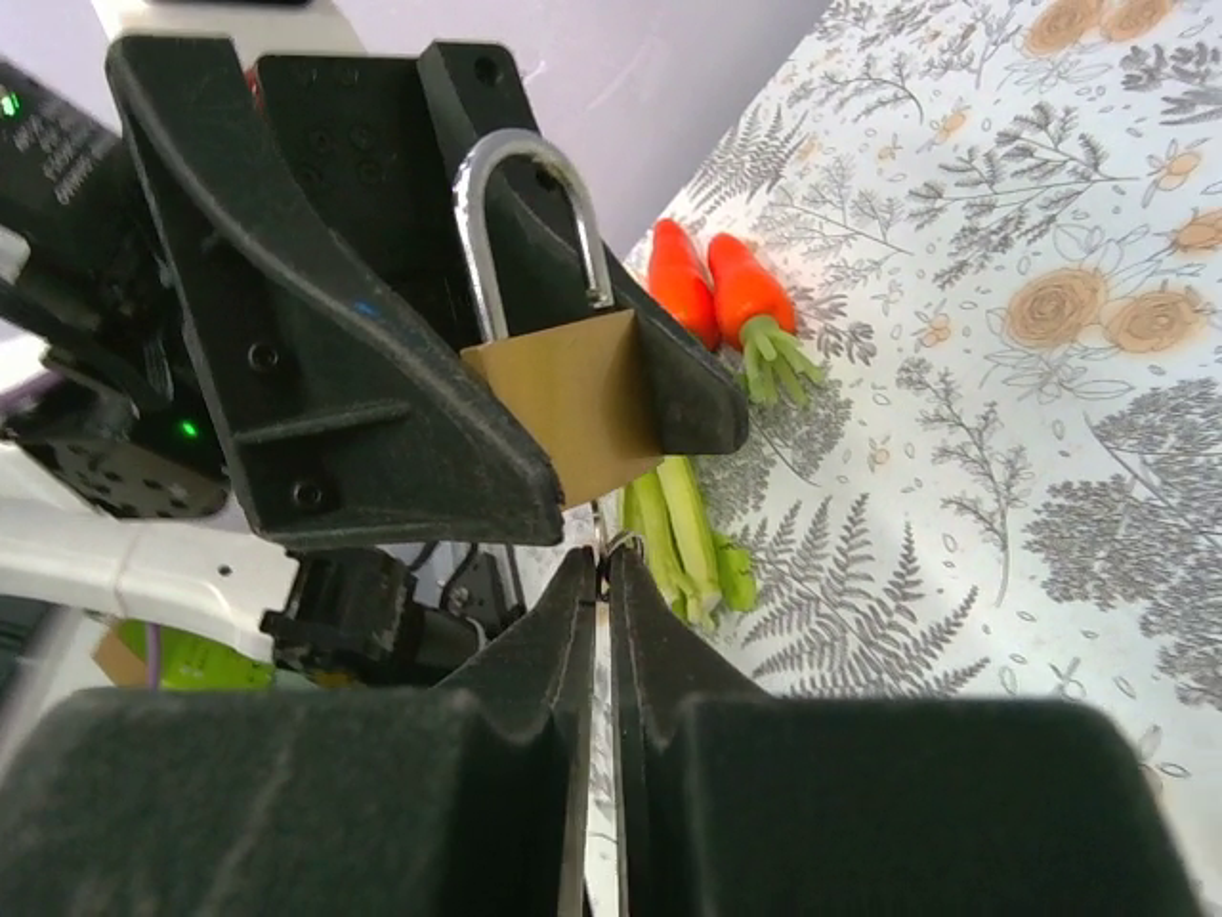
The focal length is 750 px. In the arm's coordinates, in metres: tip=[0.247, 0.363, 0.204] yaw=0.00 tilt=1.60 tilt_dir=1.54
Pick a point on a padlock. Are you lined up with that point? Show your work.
Padlock: at (569, 381)
Going straight down, the gripper lands at: (604, 563)
Gap right in the picture ~ 0.023 m (measured in the arm's xy plane; from this camera angle, the point appears left of the landing spot)
Gap up in the picture ~ 0.012 m
Picture right, in the arm's axes = (cos(yaw), sin(yaw)) = (cos(0.00), sin(0.00)) = (1.000, 0.000)
Picture up, in the arm's axes = (-sin(yaw), cos(yaw)) = (0.000, 1.000)
Move = gap right * picture right + gap up * picture up = 0.023 * (1.000, 0.000) + 0.012 * (0.000, 1.000) = (0.023, 0.012) m
New position = tip + move = (0.247, 0.363) + (0.023, 0.012) = (0.270, 0.375) m
Length of the move = sqrt(0.023**2 + 0.012**2) = 0.026 m
Lined up (within 0.02 m)? 0.026 >= 0.02, so no
